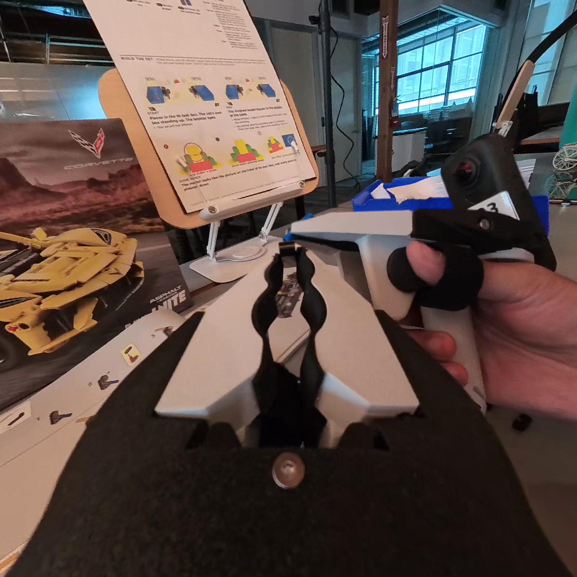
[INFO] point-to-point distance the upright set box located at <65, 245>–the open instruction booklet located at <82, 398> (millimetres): 167
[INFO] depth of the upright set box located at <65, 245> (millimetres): 298
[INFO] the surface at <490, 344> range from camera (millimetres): 157
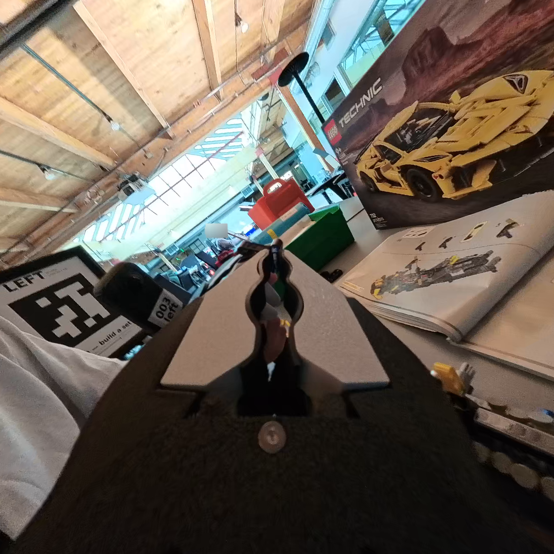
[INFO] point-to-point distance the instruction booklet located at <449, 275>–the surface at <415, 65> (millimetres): 259
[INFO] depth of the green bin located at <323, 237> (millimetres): 564
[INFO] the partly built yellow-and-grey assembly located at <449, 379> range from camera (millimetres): 126
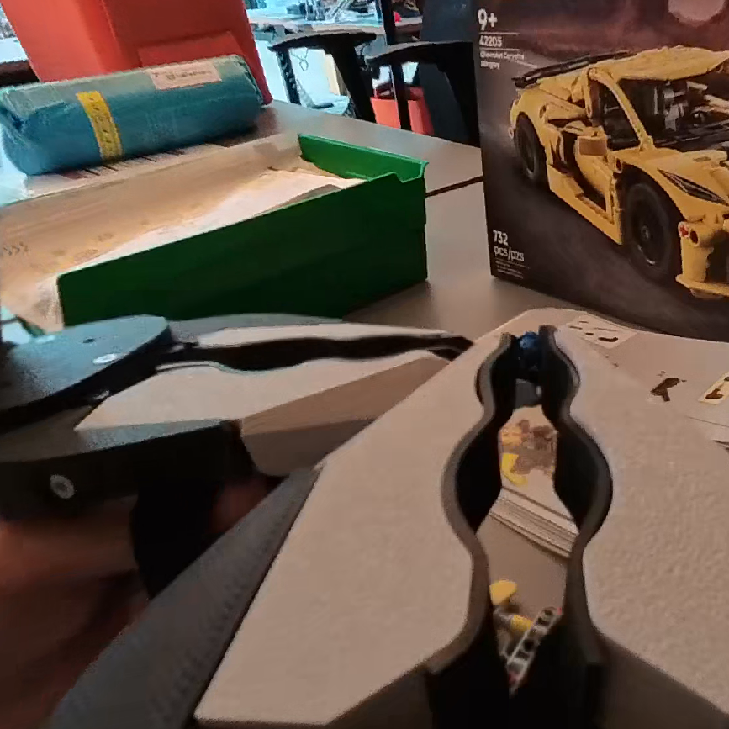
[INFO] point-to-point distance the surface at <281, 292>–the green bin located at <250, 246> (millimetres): 45
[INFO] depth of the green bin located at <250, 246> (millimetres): 510
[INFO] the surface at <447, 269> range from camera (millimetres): 632
